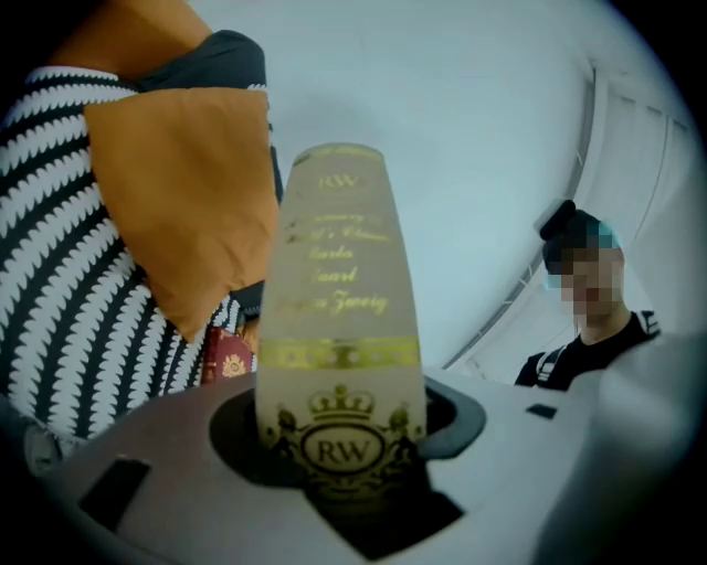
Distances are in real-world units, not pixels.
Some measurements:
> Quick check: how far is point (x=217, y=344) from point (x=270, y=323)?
It comes to 413 mm.
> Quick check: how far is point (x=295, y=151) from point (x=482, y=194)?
It comes to 816 mm.
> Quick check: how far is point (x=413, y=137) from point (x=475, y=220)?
It comes to 537 mm.
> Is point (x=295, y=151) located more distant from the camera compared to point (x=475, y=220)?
No.
